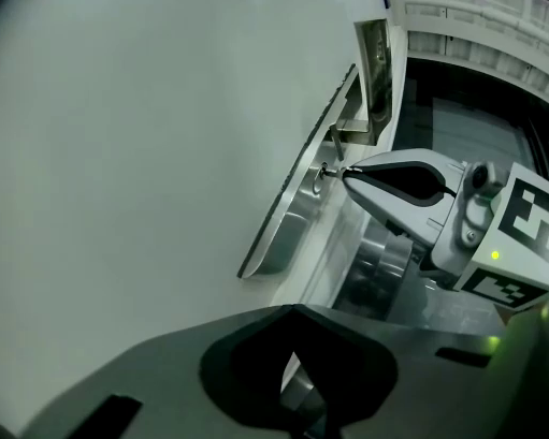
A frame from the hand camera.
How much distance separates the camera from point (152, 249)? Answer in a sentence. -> In this image, the depth of point (152, 249) is roughly 0.08 metres.
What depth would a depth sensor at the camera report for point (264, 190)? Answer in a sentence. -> Point (264, 190) sits 0.14 metres from the camera.
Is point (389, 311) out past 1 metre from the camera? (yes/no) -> no
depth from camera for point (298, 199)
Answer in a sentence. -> The distance between the lens and point (298, 199) is 0.16 metres.
